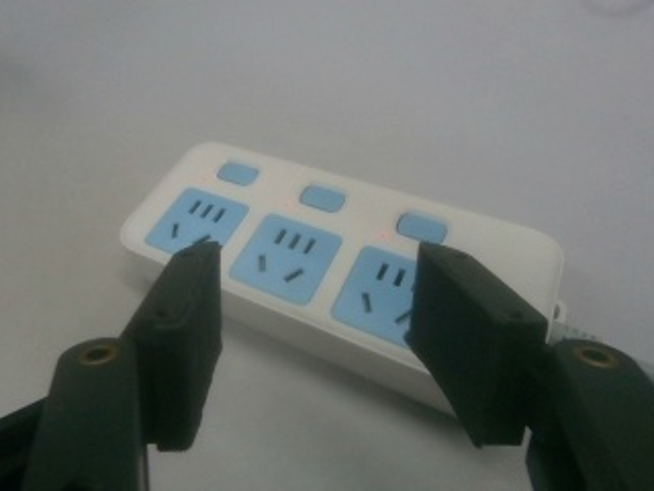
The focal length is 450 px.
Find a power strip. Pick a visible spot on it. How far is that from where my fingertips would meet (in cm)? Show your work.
Where the fingertips would meet: at (312, 271), depth ≈ 11.2 cm
Power strip: at (321, 232), depth ≈ 17.6 cm
Forward = object depth − fingertip depth = 17.6 − 11.2 = 6.4 cm
Right of the fingertips ≈ 0.9 cm
Down from the fingertips ≈ -1.2 cm
Straight-line distance = √(forward² + right² + down²) = √(6.4² + 0.9² + (-1.2)²) = 6.6 cm
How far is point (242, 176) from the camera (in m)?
0.200
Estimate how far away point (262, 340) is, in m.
0.184
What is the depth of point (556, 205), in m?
0.205
